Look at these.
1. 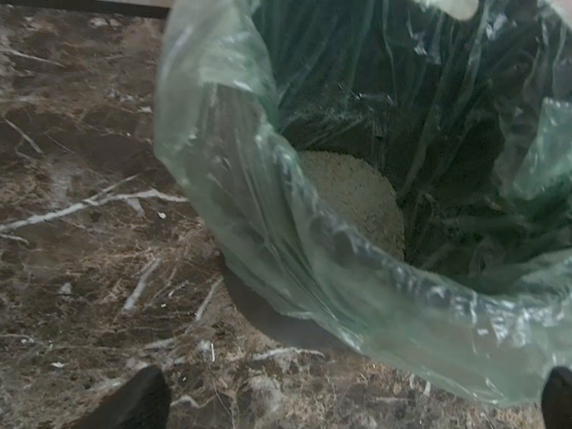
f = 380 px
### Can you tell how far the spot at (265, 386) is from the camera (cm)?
32.8

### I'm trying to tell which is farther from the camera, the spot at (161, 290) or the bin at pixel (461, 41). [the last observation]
spot at (161, 290)

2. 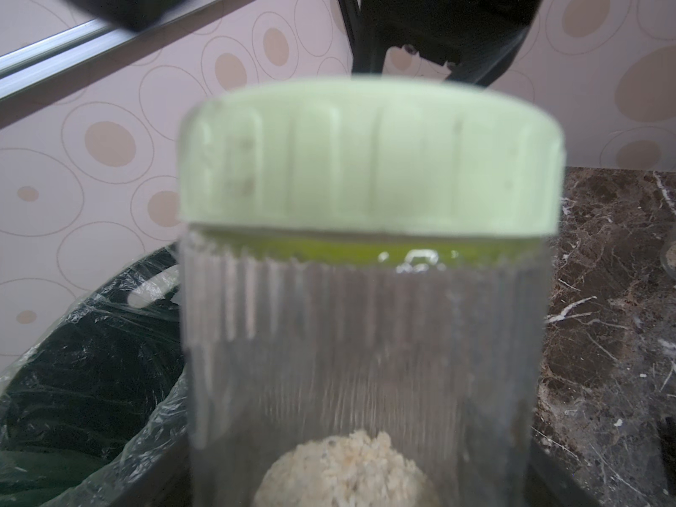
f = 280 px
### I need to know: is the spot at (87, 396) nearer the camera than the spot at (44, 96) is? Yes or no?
yes

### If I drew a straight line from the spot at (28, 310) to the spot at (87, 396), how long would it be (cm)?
25.8

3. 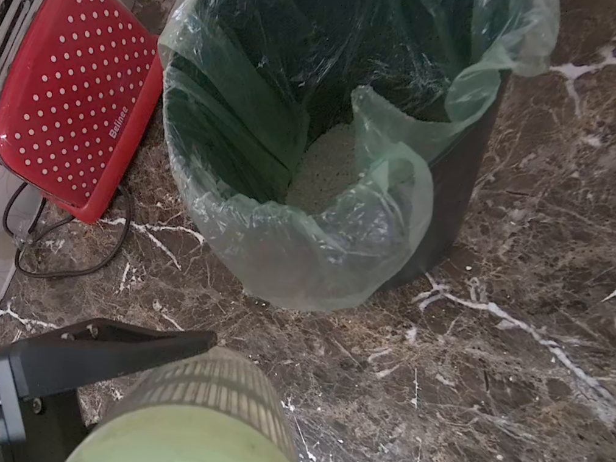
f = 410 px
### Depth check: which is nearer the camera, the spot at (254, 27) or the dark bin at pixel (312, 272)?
dark bin at pixel (312, 272)

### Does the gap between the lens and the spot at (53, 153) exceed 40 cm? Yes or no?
yes

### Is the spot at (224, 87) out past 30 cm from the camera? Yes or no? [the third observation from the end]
no

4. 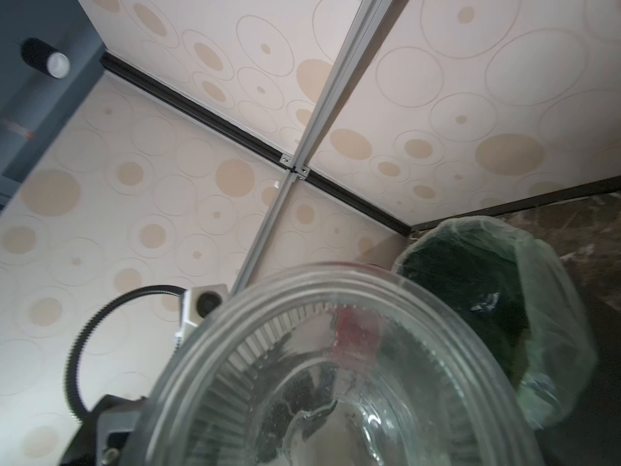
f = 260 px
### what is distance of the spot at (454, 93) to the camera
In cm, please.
37.8

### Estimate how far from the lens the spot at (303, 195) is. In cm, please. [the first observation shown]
11.3

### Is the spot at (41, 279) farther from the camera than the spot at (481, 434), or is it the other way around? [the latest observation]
spot at (41, 279)

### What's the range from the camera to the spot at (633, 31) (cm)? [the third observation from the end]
39.7

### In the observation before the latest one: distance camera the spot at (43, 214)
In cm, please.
60.8

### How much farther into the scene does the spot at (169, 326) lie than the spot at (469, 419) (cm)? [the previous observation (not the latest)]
9.6

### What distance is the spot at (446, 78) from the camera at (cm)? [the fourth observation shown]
36.4

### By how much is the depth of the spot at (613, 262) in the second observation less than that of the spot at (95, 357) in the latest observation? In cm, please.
28.3

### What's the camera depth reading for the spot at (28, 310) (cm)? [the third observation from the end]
41.6

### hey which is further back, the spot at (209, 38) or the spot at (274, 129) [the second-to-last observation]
spot at (274, 129)

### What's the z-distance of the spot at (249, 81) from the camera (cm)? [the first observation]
12.1

